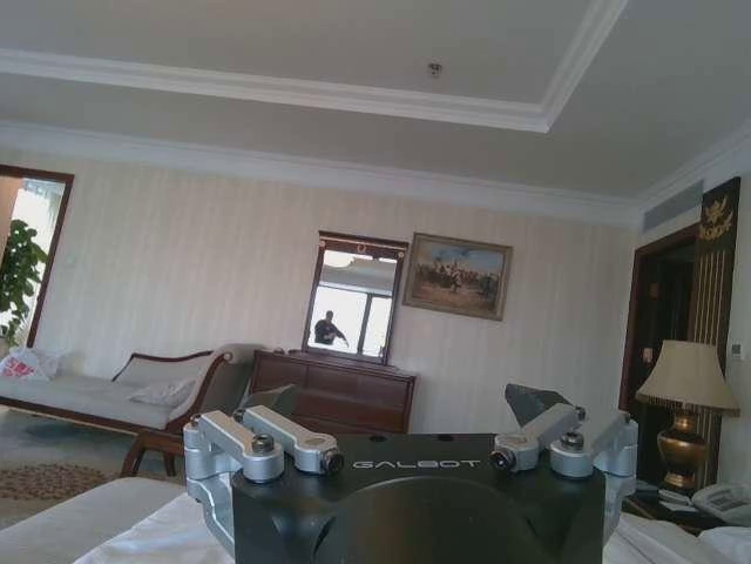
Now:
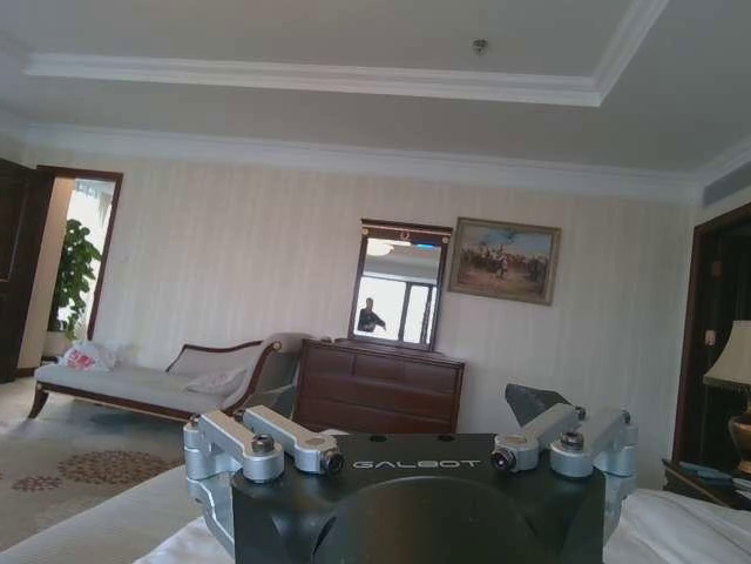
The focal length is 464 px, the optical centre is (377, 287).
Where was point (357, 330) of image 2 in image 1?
[312, 342]
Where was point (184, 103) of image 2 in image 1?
[141, 108]
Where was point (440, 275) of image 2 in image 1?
[395, 289]
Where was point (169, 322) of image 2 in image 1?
[118, 330]
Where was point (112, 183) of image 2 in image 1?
[62, 184]
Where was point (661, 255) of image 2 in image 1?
[605, 275]
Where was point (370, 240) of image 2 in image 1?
[326, 252]
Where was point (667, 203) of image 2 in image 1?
[611, 227]
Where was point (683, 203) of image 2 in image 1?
[626, 227]
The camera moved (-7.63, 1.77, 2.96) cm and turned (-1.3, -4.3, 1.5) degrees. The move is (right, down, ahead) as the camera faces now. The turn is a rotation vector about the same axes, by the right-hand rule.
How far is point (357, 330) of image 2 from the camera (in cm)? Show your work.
Match in image 1: (312, 342)
Lens distortion: small
Corrected for the turn = (312, 342) rotated by (1.3, 4.3, -1.5) degrees = (349, 332)
Disparity in x = 349 - 357 = -8 px, too small to triangulate
Estimated depth ≈ 371.4 cm
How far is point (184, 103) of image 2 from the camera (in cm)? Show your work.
Match in image 1: (141, 108)
Lens distortion: small
Corrected for the turn = (141, 108) rotated by (1.3, 4.3, -1.5) degrees = (177, 108)
Disparity in x = 177 - 184 = -7 px, too small to triangulate
Estimated depth ≈ 343.8 cm
